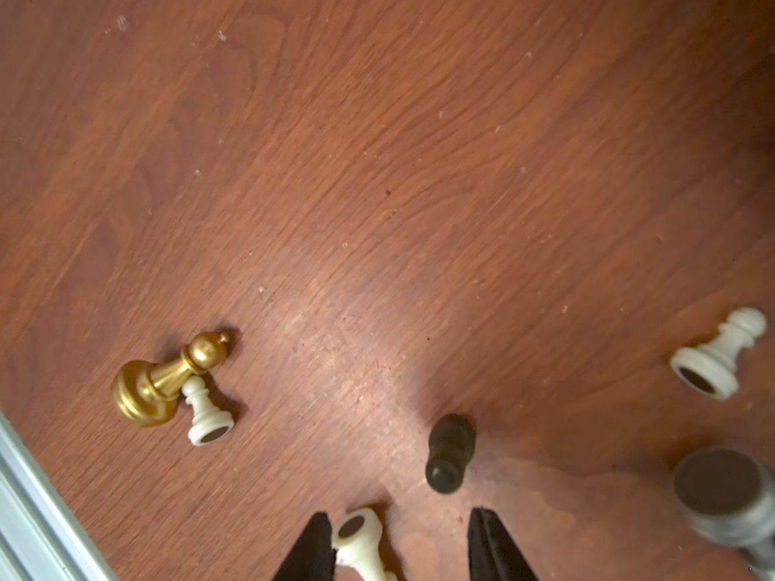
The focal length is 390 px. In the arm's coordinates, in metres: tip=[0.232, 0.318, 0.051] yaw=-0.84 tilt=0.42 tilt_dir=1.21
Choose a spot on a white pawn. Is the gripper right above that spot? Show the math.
White pawn: pixel (703, 364)
Spot straight below the gripper: (425, 491)
Error right in the image ~ 0.076 m
Error up in the image ~ 0.037 m
Image right, in the arm's axes = (cos(yaw), sin(yaw)) = (cos(-0.84), sin(-0.84)) = (0.667, -0.745)
Image up, in the arm's axes = (-sin(yaw), cos(yaw)) = (0.745, 0.667)
Move = error right * image right + error up * image up = 0.076 * (0.667, -0.745) + 0.037 * (0.745, 0.667) = (0.078, -0.032) m
New position = tip + move = (0.232, 0.318) + (0.078, -0.032) = (0.310, 0.286) m
Distance to move = sqrt(0.078**2 + (-0.032)**2) = 0.084 m
Lined up (within 0.02 m)? 0.084 >= 0.02, so no
